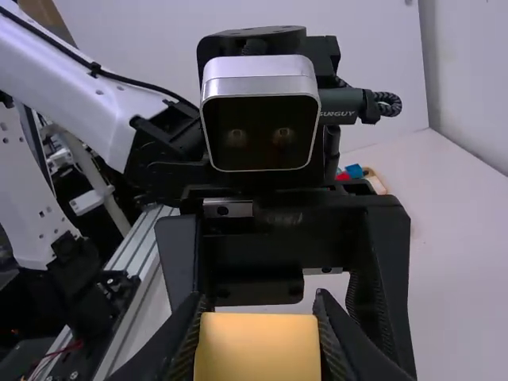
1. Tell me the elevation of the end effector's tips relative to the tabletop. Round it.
about 28 cm
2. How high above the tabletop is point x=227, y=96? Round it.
about 33 cm
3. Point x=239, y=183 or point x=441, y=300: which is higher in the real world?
point x=239, y=183
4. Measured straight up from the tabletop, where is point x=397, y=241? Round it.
about 26 cm
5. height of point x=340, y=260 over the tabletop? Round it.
about 24 cm
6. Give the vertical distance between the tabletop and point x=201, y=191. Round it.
about 28 cm
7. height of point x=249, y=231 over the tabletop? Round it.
about 26 cm
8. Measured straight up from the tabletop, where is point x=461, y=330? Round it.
about 0 cm
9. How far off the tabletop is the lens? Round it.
about 35 cm
